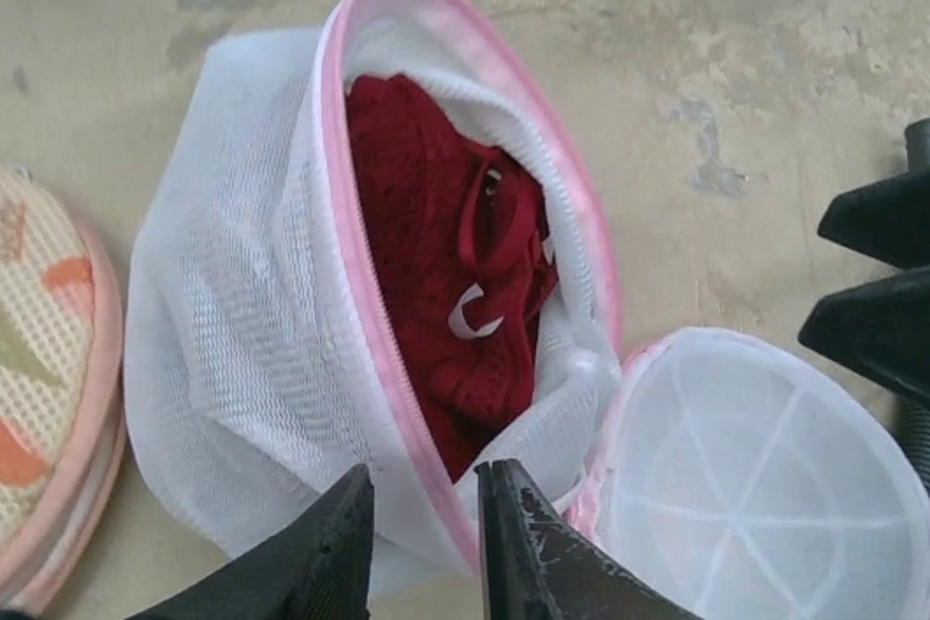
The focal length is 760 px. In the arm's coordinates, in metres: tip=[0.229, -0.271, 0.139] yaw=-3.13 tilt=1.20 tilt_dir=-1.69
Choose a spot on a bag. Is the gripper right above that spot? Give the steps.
Bag: pixel (271, 403)
Going straight down, the gripper lands at: (420, 487)
Offset right in the image ≈ -0.032 m
Offset up in the image ≈ 0.019 m
Image right, in the arm's axes = (cos(yaw), sin(yaw)) = (cos(-3.13), sin(-3.13)) = (-1.000, -0.012)
Image up, in the arm's axes = (-sin(yaw), cos(yaw)) = (0.012, -1.000)
Move = offset right · image right + offset up · image up = -0.032 · (-1.000, -0.012) + 0.019 · (0.012, -1.000) = (0.032, -0.019) m
Goal = tip + move = (0.229, -0.271) + (0.032, -0.019) = (0.261, -0.290) m
Length of the move = √(0.032² + (-0.019)²) = 0.037 m
Lined up (within 0.02 m)? 0.037 ≥ 0.02, so no
